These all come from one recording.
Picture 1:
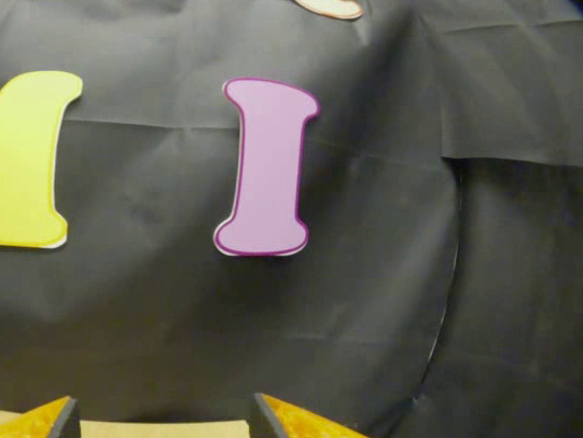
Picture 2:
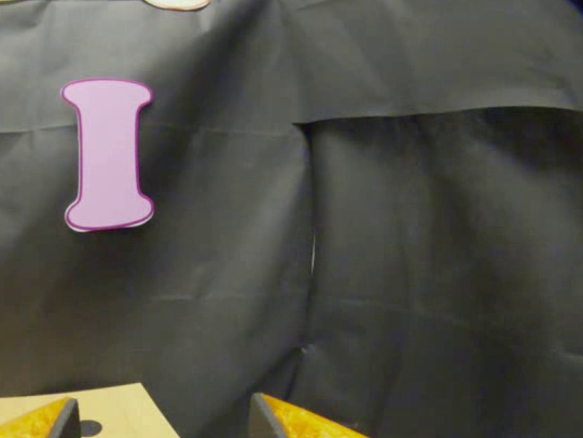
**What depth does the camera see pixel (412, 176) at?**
72.9 centimeters

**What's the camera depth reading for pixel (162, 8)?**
71.1 centimeters

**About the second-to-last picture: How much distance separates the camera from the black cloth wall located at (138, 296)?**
49.2 centimeters

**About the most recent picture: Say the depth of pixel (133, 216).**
61.3 centimeters

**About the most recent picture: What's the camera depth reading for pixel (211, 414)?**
75.1 centimeters

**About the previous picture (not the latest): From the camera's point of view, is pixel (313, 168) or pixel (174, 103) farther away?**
pixel (313, 168)

